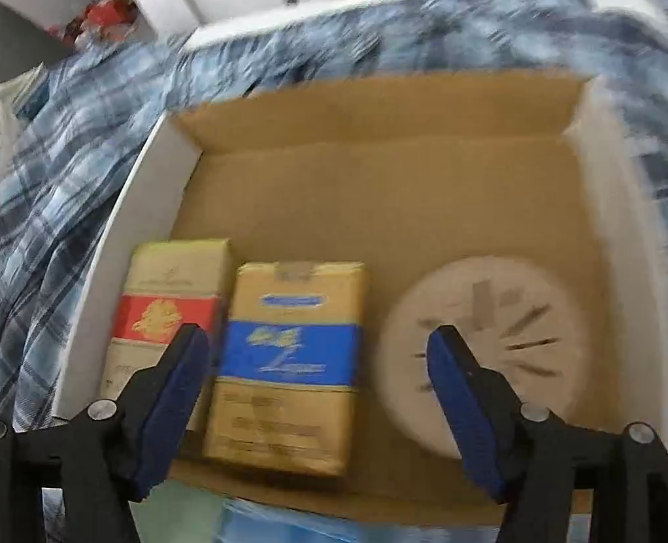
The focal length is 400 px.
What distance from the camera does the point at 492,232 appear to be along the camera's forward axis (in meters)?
0.175

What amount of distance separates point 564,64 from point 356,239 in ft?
0.587

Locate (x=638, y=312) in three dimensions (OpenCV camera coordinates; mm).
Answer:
(118, 20, 123)

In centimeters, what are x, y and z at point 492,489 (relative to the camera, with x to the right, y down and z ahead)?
(3.2, 4.4, 6.8)

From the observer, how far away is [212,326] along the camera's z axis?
0.540 feet

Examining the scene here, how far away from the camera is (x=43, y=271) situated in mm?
231

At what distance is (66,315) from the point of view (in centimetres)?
22.4

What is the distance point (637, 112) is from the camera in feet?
0.574

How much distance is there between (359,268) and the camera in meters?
0.167

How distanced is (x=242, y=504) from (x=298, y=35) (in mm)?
303

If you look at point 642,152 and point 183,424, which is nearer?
point 183,424

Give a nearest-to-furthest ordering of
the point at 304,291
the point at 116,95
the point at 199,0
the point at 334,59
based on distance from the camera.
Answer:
the point at 304,291 → the point at 334,59 → the point at 116,95 → the point at 199,0

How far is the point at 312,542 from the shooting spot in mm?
97

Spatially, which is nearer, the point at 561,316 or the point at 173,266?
the point at 561,316

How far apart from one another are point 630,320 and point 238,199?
8.08 inches

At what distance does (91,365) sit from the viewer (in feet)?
0.533

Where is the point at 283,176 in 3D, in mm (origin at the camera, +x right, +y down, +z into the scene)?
(-28, -53, 218)

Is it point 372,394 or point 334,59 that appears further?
point 334,59

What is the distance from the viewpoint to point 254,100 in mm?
200

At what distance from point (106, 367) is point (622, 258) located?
9.34 inches

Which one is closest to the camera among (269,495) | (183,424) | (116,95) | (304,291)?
(183,424)

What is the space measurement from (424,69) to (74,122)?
11.48 inches

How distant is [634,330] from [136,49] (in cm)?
44.2
